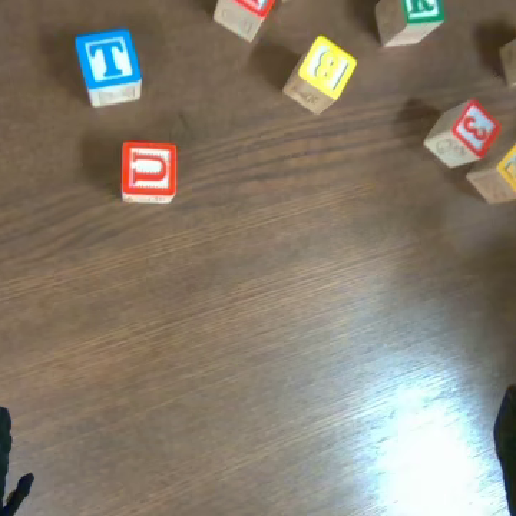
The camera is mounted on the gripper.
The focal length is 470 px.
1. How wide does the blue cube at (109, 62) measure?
Roughly 3 cm
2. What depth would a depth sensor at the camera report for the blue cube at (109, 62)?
Roughly 26 cm
